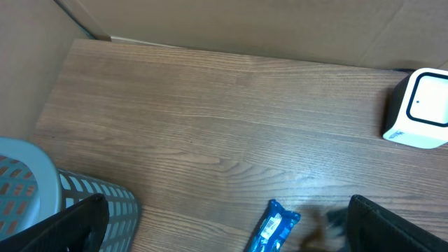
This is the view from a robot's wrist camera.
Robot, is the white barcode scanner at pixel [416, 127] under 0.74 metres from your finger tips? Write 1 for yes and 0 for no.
1
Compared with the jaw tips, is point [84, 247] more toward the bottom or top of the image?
bottom
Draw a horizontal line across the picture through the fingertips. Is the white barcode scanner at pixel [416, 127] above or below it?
above
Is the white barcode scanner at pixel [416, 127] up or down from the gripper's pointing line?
down
